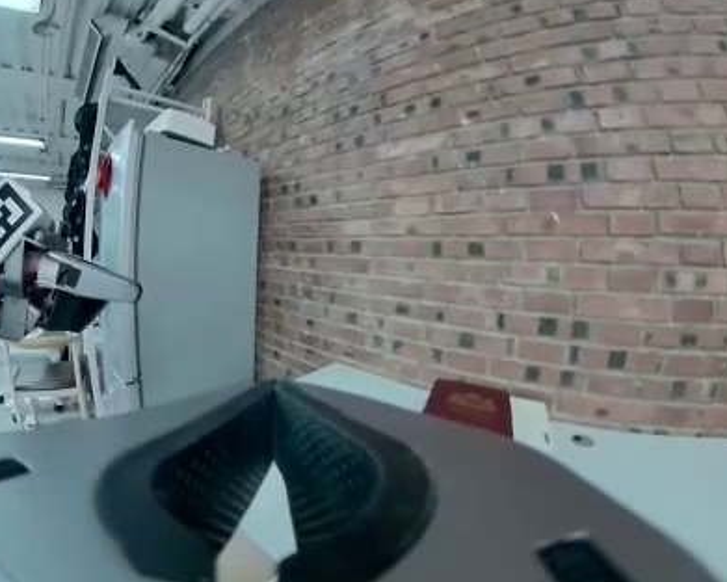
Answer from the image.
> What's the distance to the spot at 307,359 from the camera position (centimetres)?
106.9 cm
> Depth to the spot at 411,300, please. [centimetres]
83.6 cm
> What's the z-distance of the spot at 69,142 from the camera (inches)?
86.3 in
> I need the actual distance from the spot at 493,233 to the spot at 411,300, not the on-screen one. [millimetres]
285 mm
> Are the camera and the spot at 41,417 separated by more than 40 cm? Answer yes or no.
yes
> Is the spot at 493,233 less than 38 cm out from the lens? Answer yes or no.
no
